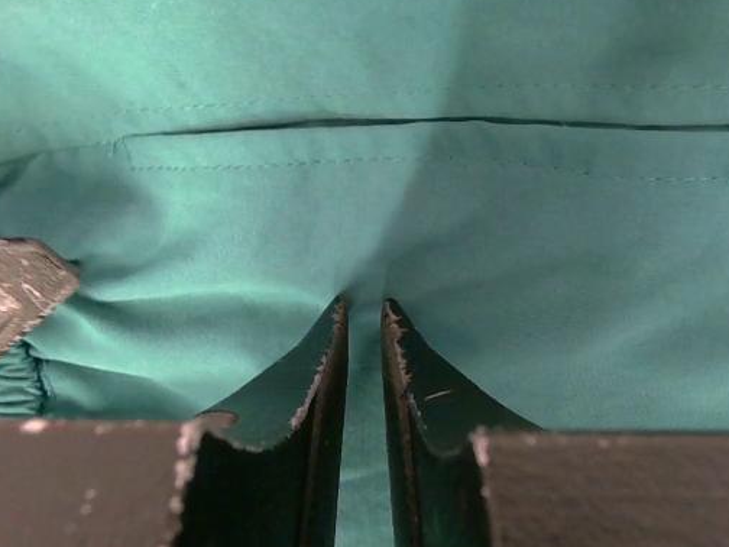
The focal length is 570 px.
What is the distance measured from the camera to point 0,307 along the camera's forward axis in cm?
12.1

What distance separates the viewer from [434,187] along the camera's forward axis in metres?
0.134

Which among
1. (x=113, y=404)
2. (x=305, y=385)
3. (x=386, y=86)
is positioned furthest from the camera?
(x=113, y=404)

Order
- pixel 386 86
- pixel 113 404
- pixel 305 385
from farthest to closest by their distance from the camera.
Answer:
pixel 113 404 → pixel 386 86 → pixel 305 385

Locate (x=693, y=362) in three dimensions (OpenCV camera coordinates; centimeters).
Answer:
(8.2, 2.2, 13.7)

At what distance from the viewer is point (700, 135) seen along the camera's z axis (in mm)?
119

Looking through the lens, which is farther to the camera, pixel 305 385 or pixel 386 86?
pixel 386 86

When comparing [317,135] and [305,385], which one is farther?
[317,135]

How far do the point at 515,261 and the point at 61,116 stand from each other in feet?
0.403

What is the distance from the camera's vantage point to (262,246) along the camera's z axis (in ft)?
0.476

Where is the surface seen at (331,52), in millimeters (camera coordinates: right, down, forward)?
(-7, -50, 126)

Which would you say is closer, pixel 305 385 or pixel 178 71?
pixel 305 385

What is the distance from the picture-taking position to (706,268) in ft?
0.421

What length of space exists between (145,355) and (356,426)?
65 millimetres

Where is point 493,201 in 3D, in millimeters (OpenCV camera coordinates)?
(31, -17, 134)

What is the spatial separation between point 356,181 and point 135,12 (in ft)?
0.210

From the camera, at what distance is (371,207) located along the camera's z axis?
0.137m

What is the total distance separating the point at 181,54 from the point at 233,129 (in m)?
0.020

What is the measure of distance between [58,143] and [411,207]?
0.316 feet

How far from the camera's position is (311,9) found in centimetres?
12.3

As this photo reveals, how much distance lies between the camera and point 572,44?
0.118 metres

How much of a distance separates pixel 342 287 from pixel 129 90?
0.236ft

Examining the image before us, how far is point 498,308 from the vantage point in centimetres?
14.2
